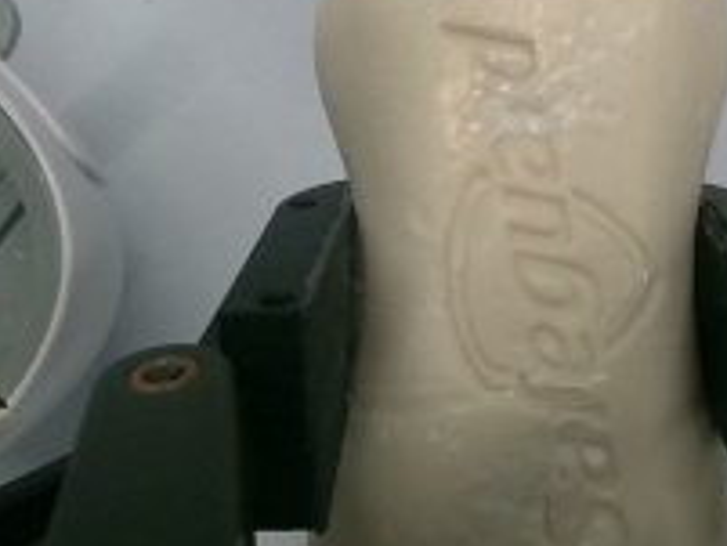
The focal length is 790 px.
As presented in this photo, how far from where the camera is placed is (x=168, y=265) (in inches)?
7.81

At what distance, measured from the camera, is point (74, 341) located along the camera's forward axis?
6.32 inches

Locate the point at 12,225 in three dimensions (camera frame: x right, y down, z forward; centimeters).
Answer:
(-6.8, -0.9, 16.4)

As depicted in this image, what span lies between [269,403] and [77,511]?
0.070 feet

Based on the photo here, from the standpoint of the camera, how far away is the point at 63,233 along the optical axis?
0.499ft

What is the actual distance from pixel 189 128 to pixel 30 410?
79 millimetres

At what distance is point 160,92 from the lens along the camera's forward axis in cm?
20.5

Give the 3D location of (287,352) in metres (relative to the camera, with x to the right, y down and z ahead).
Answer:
(-0.007, 0.007, 0.075)

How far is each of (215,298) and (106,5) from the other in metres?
0.082

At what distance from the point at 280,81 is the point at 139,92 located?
36 mm

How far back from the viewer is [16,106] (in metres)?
0.154

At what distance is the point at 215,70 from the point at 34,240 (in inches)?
2.68

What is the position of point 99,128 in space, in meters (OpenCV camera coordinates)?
(-0.065, -0.036, 0.206)

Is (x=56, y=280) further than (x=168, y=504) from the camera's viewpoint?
Yes

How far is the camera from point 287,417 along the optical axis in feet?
0.254

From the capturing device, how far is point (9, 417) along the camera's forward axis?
6.08 inches

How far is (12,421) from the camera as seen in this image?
15.5 centimetres

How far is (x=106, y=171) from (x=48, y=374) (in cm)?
6.5

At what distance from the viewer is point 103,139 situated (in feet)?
0.674
